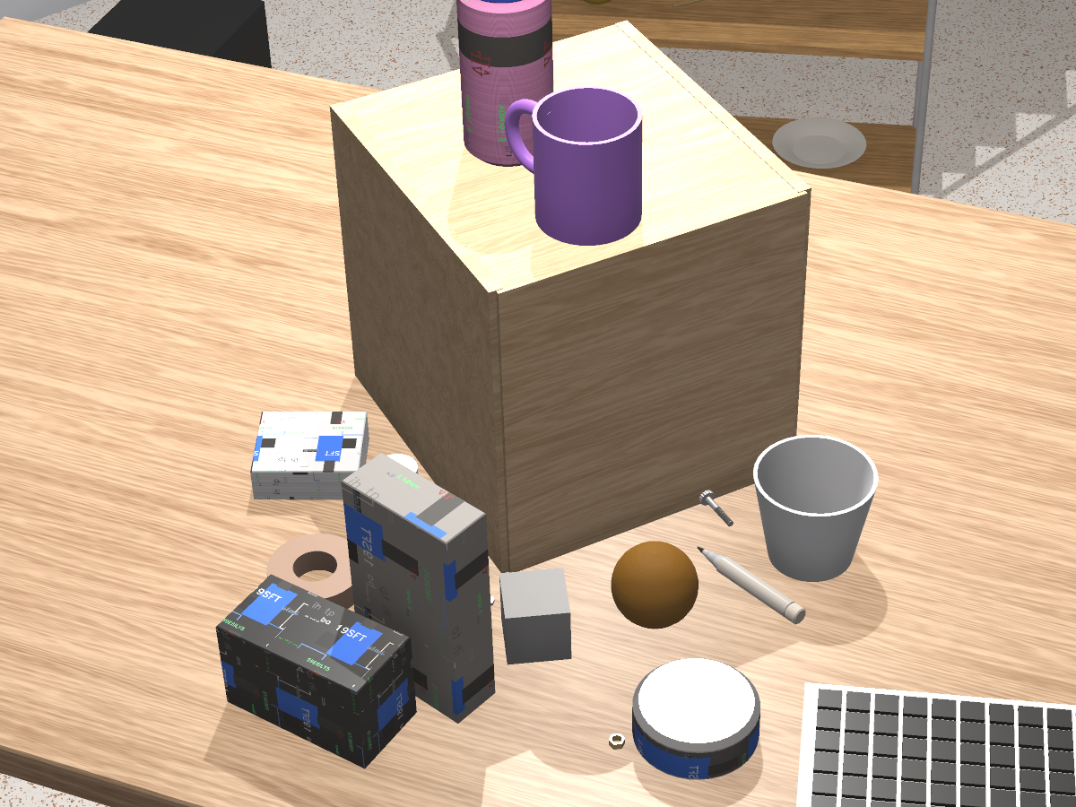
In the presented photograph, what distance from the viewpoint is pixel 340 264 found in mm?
2000

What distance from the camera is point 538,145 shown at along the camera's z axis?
1548 mm

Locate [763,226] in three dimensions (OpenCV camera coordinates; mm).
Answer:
(156, -123, 1615)

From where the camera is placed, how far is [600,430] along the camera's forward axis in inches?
65.16

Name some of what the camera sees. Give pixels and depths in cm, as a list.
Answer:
- marker [756, 586]: 166.3 cm
- cube [535, 616]: 159.9 cm

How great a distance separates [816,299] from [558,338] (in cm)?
42.3

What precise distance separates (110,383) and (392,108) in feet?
1.154

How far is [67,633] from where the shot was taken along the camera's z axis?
1660mm

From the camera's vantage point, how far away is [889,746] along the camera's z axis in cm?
153.6

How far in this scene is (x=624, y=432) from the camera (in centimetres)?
166.8

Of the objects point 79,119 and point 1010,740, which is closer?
point 1010,740

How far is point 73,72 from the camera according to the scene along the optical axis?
7.400ft

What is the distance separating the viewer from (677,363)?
5.423 ft

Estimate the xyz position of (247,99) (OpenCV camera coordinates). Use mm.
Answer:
(-275, -288, 2210)

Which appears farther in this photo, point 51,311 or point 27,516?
point 51,311

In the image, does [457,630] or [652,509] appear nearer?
[457,630]

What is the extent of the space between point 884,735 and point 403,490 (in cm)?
35.8

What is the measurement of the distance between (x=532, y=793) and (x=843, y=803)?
0.203 m
